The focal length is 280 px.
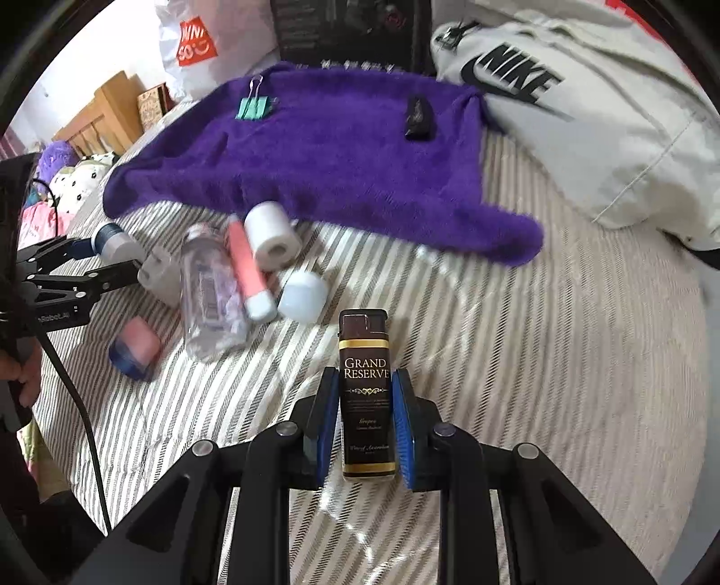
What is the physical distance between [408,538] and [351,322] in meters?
0.117

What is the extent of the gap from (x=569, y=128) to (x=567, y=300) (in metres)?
0.143

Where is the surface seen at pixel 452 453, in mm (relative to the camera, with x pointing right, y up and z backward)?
(23, -40, -65)

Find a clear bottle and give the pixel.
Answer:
(209, 292)

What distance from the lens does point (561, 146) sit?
16.2 cm

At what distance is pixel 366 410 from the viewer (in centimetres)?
11.2

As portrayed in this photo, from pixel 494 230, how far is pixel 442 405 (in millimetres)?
95

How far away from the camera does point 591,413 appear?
12.1cm

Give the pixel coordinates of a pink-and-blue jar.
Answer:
[135,348]

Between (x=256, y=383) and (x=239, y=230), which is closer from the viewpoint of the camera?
(x=256, y=383)

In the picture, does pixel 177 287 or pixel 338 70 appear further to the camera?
pixel 338 70

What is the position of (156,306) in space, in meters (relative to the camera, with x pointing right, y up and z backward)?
(-0.153, -0.001, -0.161)

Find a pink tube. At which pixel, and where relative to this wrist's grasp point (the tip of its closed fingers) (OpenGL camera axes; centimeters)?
(247, 270), offset (-7.1, 5.8, -2.4)

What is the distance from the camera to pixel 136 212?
8.17 inches

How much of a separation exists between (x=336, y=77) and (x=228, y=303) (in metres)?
0.284

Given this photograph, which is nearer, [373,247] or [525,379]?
[525,379]

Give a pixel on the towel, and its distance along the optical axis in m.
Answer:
(324, 148), 0.210 m

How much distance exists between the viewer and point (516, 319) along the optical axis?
14.8 cm

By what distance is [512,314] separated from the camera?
0.150m

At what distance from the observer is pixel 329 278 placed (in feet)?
0.537

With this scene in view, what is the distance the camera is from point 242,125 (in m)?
0.242
